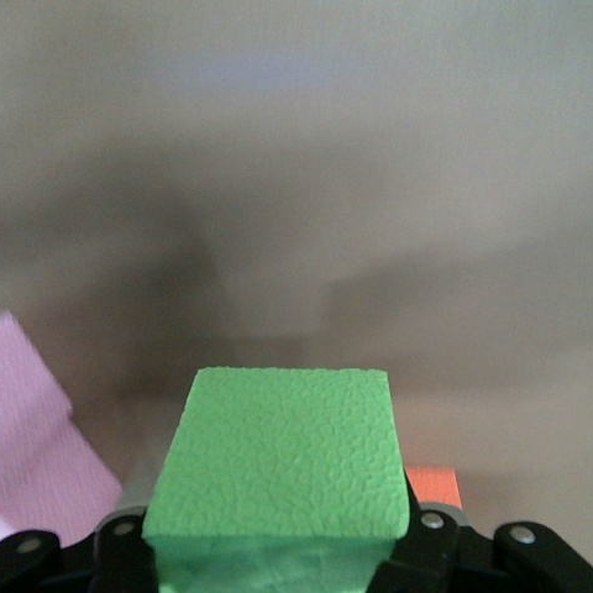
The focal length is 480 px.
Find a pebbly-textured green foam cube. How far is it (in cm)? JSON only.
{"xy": [279, 488], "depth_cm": 10.9}
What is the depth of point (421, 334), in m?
0.21
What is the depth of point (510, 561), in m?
0.10
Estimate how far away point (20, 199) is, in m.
0.20
